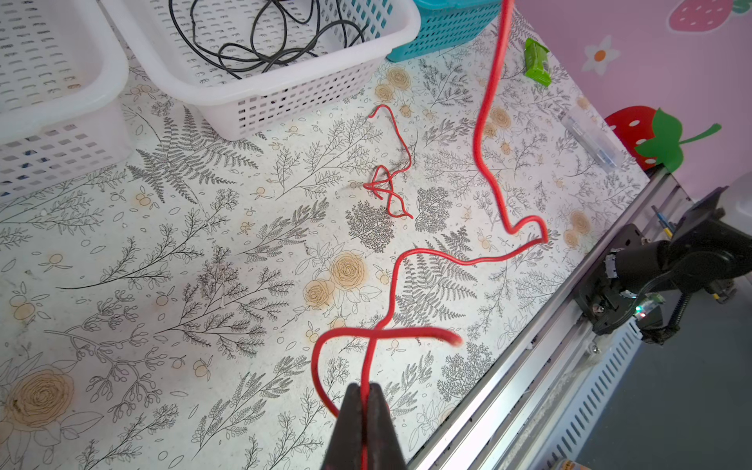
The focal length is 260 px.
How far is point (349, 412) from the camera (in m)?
0.078
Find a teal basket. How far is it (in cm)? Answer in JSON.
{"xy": [452, 20], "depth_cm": 35.2}
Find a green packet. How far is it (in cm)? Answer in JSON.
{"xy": [536, 53], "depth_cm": 47.4}
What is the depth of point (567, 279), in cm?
37.7
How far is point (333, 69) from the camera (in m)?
0.233
